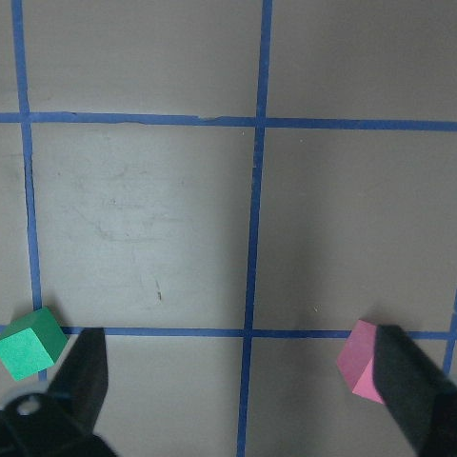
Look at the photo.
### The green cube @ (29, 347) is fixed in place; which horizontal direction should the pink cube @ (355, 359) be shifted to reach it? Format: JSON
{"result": "left"}

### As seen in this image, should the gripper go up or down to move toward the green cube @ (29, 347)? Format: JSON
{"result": "down"}

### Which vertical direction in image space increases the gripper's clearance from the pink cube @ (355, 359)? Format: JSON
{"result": "up"}

